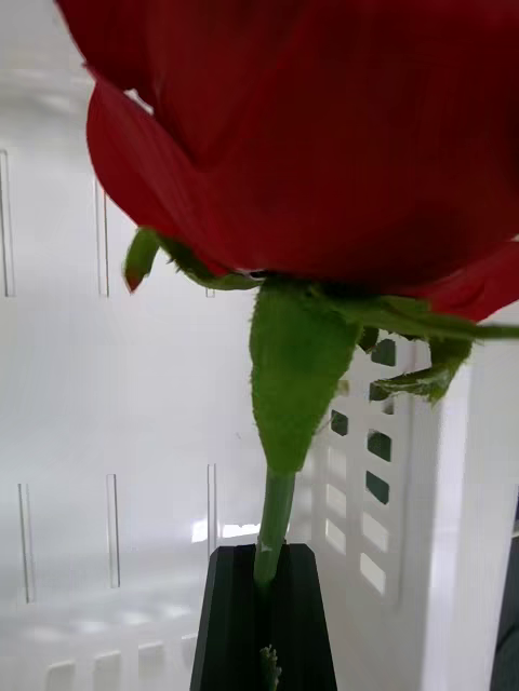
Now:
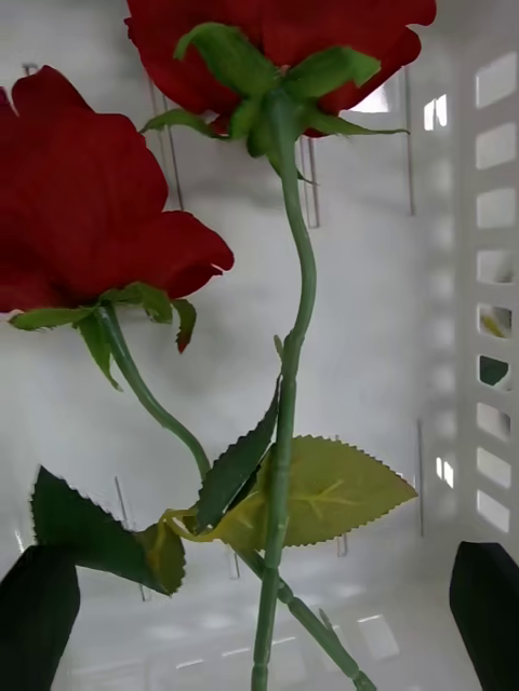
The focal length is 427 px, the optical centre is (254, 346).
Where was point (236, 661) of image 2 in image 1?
[104, 660]
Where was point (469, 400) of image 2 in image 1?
[323, 444]
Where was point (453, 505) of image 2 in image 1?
[308, 532]
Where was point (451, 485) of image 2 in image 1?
[307, 515]
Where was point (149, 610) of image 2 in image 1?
[31, 611]
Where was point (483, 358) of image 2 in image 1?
[333, 412]
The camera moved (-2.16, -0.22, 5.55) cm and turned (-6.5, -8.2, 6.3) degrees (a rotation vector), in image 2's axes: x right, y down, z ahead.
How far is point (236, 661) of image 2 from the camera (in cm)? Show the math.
In image 1: (104, 660)
Lens distortion: too large to triangulate
Depth ≈ 21.5 cm
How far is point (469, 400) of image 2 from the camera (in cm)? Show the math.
In image 1: (323, 444)
Lens distortion: small
Corrected for the turn = (323, 444) rotated by (6.5, 8.2, -6.3) degrees = (394, 385)
Parallax in x = 394 - 469 = -75 px
Pixels from centre = 394 - 254 = 140 px
Depth = (focal length * move right - pixels from centre * move ahead) / parallax = (427 * (-2.16) - 140 * 5.55) / (-75) = (-922.32 - 777) / (-75) = -1699.32 / (-75) = 22.7 cm
